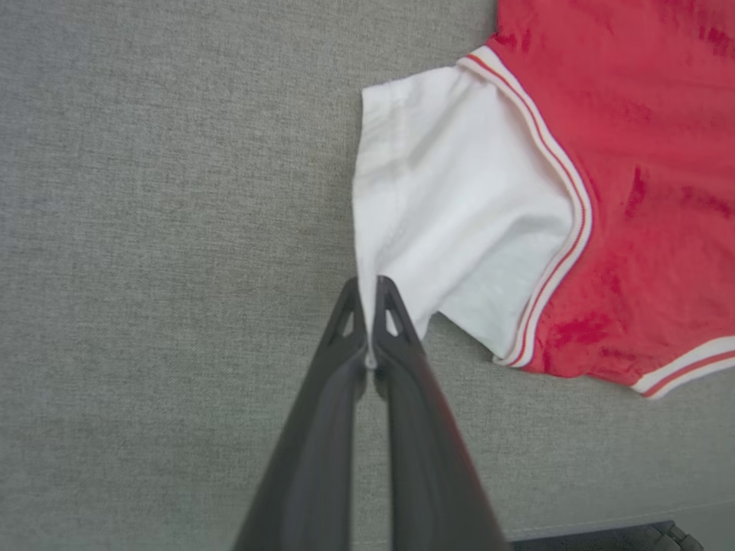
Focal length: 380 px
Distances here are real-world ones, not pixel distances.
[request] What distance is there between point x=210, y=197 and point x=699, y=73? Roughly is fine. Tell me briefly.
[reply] distance from point x=210, y=197 to point x=699, y=73 is roughly 28 centimetres
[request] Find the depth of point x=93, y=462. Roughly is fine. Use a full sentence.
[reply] From the viewpoint of this photo, point x=93, y=462 is 14 centimetres away.
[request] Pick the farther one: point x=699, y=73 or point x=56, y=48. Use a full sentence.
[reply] Comparing how far point x=699, y=73 and point x=56, y=48 are from the camera, the farther is point x=699, y=73.
